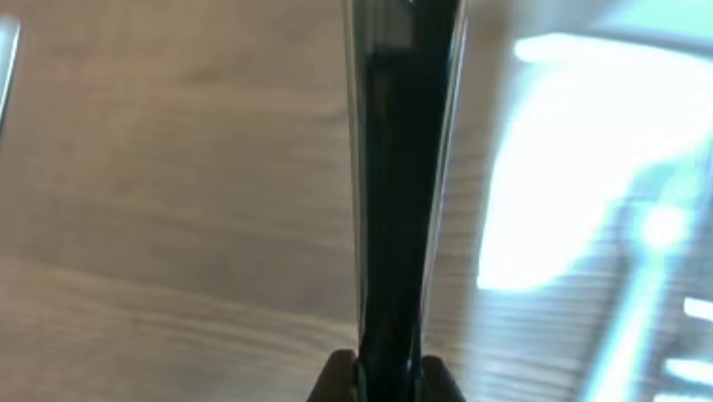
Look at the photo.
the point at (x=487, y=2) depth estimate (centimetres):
33.6
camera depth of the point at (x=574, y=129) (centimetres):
33.7
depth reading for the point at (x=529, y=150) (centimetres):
33.9
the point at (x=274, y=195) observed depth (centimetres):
35.0
